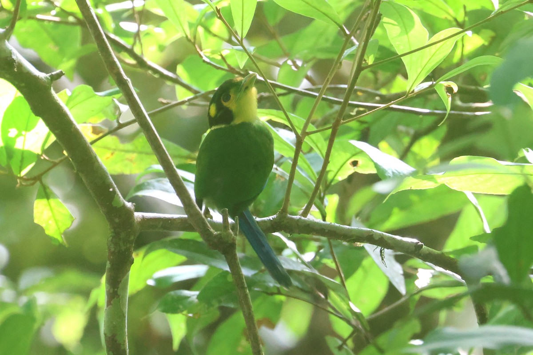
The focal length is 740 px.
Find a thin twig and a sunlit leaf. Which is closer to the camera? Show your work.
Thin twig: pixel (259, 70), depth: about 68.6 cm
Sunlit leaf: pixel (135, 154), depth: about 95.2 cm
Compare the depths: 68.6 < 95.2
Closer to the camera: thin twig
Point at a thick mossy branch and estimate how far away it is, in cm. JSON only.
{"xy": [314, 229], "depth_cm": 74.1}
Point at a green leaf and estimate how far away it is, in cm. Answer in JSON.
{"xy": [200, 254], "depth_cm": 83.0}
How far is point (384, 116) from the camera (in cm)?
97.2
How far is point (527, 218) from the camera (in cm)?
50.4
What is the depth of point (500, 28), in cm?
89.0
